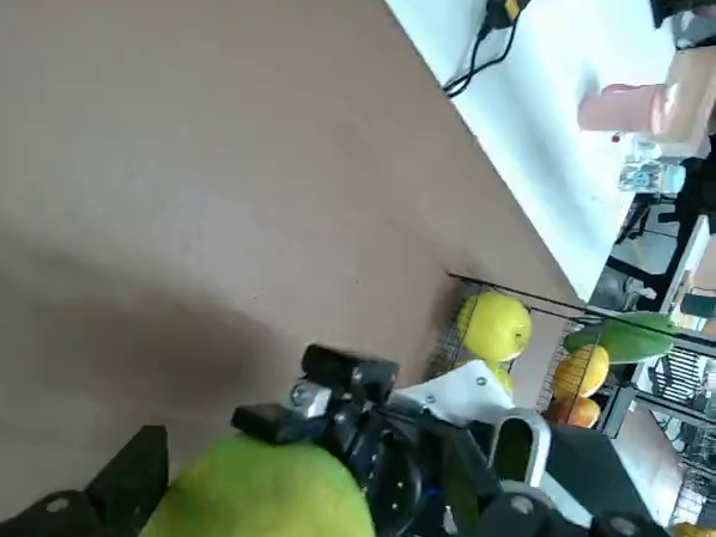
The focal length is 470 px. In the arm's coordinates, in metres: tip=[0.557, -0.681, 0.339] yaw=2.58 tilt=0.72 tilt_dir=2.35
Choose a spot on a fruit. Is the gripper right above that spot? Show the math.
Fruit: pixel (267, 504)
Going straight down, the gripper lands at: (283, 413)
Gap right in the picture ≈ -0.024 m
Gap up in the picture ≈ -0.008 m
Picture right, in the arm's axes = (cos(yaw), sin(yaw)) = (cos(2.58), sin(2.58)) = (-0.846, 0.533)
Picture up, in the arm's axes = (-sin(yaw), cos(yaw)) = (-0.533, -0.846)
Move = gap right * picture right + gap up * picture up = -0.024 * (-0.846, 0.533) + (-0.008) * (-0.533, -0.846) = (0.025, -0.006) m
New position = tip + move = (0.557, -0.681) + (0.025, -0.006) = (0.582, -0.687) m
Distance to move = sqrt(0.025^2 + (-0.006)^2) = 0.026 m
Lined up (within 0.02 m)? 0.026 >= 0.02, so no
